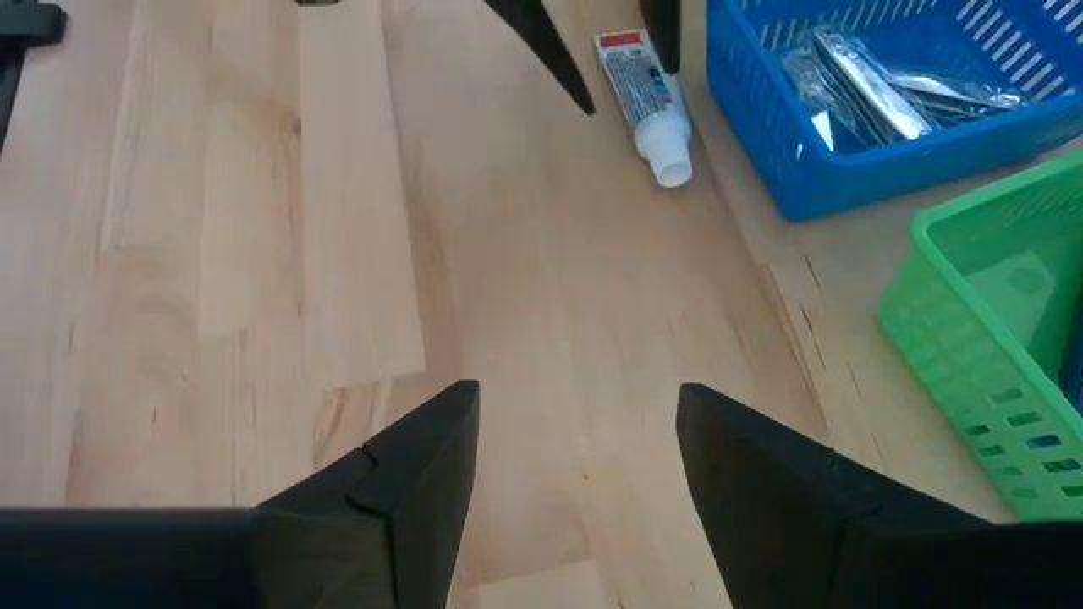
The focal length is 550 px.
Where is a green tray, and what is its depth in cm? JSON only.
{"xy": [1017, 295], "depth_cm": 20.9}
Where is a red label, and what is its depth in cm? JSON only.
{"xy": [618, 39], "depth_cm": 27.6}
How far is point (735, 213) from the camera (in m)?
0.234
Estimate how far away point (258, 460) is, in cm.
20.1
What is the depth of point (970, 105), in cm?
23.6
